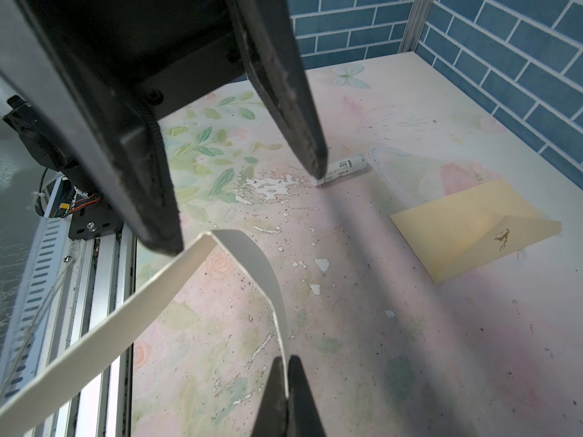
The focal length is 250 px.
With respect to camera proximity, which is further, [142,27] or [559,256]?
[559,256]

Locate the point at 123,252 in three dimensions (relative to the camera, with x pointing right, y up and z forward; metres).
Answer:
(-0.243, -0.047, 0.345)

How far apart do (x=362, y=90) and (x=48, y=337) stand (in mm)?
684

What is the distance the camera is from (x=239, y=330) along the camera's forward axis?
0.951 ft

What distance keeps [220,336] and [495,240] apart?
0.377 meters

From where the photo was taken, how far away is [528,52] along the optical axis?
48.8 centimetres

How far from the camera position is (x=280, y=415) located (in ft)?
0.212

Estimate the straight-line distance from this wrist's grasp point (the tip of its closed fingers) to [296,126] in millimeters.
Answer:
81

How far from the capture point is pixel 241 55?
0.348 feet

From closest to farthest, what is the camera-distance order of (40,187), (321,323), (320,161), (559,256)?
(320,161)
(321,323)
(559,256)
(40,187)

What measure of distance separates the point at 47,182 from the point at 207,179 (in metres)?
0.275

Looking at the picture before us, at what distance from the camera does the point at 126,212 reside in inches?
2.26

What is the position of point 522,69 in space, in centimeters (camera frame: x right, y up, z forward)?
(44.3, 26.9, 50.2)

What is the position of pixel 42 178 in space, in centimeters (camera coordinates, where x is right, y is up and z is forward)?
(-43.2, 6.4, 41.4)

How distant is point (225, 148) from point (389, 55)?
522 mm

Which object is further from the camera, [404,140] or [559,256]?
[404,140]

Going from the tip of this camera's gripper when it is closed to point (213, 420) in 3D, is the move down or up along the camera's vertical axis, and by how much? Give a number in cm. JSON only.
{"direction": "down", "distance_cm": 13.9}

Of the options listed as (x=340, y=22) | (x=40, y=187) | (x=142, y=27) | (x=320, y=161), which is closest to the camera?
(x=320, y=161)

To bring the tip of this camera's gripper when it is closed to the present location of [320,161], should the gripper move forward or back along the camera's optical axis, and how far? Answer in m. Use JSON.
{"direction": "back", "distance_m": 0.025}

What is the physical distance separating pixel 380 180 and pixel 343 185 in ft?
0.220

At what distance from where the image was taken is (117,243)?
14.06 inches

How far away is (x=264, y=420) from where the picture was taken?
0.063 meters

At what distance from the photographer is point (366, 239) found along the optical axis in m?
0.364

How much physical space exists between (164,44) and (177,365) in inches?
11.34

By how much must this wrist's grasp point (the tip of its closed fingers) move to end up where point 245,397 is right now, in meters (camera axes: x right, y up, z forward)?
(-0.046, -0.124, 0.161)

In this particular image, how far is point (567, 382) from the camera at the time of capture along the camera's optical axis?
269mm
